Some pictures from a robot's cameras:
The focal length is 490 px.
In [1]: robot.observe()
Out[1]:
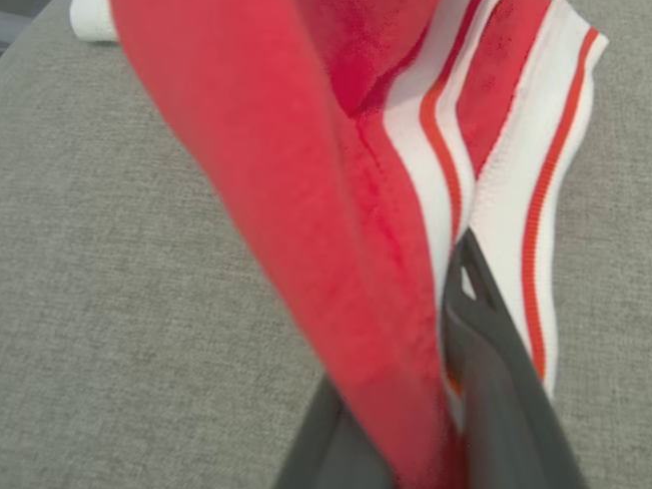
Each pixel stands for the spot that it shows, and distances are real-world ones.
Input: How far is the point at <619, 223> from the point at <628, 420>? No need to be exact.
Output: 6 cm
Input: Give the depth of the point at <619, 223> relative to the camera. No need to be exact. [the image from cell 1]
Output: 13 cm
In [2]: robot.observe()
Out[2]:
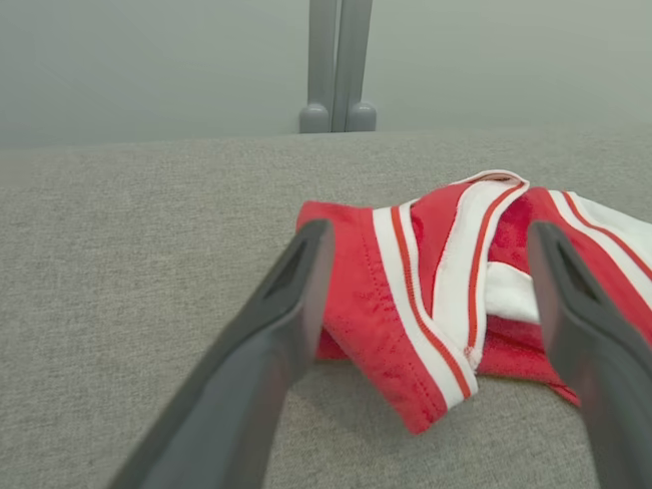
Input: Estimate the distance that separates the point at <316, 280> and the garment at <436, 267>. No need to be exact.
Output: 10 cm
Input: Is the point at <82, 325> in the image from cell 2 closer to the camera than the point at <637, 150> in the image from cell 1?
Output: no
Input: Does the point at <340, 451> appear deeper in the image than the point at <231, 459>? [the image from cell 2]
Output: yes
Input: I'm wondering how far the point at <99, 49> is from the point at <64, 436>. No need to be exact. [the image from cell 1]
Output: 14 cm
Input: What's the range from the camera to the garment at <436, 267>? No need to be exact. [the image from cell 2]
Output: 19 cm
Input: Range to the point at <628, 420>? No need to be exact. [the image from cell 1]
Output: 11 cm
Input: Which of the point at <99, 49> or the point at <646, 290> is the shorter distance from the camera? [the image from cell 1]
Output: the point at <646, 290>
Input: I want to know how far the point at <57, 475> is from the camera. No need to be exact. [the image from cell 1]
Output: 14 cm
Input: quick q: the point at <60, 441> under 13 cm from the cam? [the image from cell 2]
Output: no
